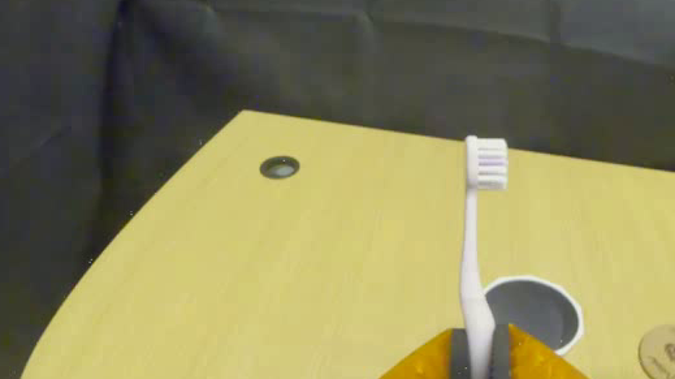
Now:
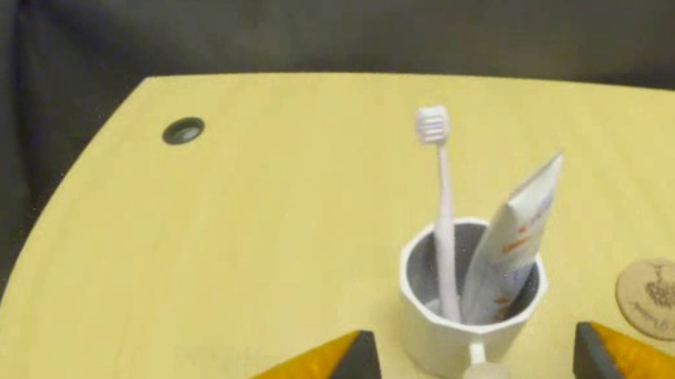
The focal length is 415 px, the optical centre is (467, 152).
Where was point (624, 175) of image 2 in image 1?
[664, 256]
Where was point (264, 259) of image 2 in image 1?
[339, 296]
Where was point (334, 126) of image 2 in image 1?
[412, 187]
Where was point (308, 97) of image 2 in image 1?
[390, 155]
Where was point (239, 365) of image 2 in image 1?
out of view
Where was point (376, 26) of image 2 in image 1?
[457, 96]
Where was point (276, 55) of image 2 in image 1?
[360, 109]
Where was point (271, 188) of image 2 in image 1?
[351, 235]
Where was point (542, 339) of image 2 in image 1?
out of view
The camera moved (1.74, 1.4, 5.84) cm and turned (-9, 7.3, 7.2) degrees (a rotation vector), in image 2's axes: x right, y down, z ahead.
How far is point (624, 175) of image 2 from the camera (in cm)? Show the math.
In image 1: (664, 256)
Lens distortion: too large to triangulate
Depth: about 45.8 cm
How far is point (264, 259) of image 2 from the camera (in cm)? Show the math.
In image 1: (339, 296)
Lens distortion: too large to triangulate
Depth: about 30.6 cm
